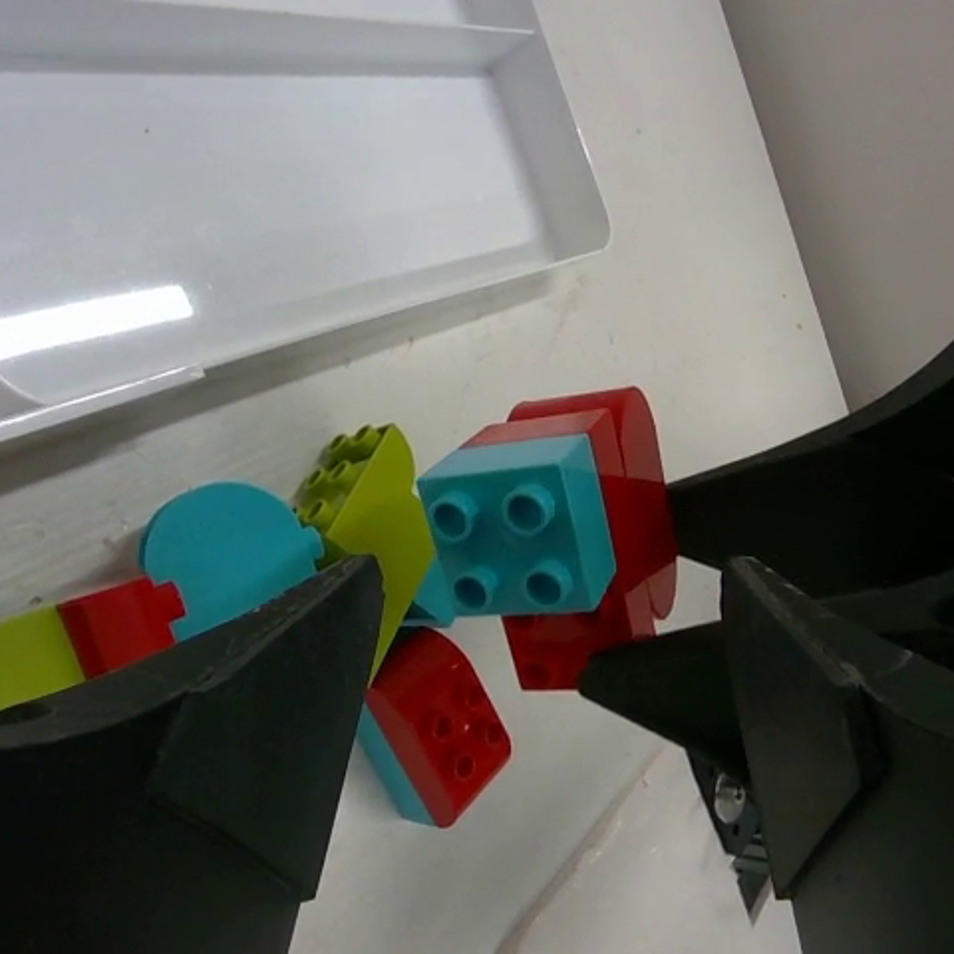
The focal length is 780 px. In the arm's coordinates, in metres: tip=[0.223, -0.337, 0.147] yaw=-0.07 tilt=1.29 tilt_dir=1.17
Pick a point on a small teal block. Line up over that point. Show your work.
Small teal block: pixel (517, 521)
Spot straight below the gripper: (558, 572)
Offset right in the image ≈ -0.009 m
Offset up in the image ≈ 0.009 m
Image right, in the arm's axes = (cos(yaw), sin(yaw)) = (cos(-0.07), sin(-0.07)) = (0.998, -0.070)
Image up, in the arm's axes = (-sin(yaw), cos(yaw)) = (0.070, 0.998)
Move = offset right · image right + offset up · image up = -0.009 · (0.998, -0.070) + 0.009 · (0.070, 0.998) = (-0.008, 0.010) m
Goal = tip + move = (0.223, -0.337) + (-0.008, 0.010) = (0.215, -0.327) m
Distance to move = √((-0.008)² + 0.010²) = 0.013 m
Lined up already (within 0.02 m)? 0.013 < 0.02, so yes
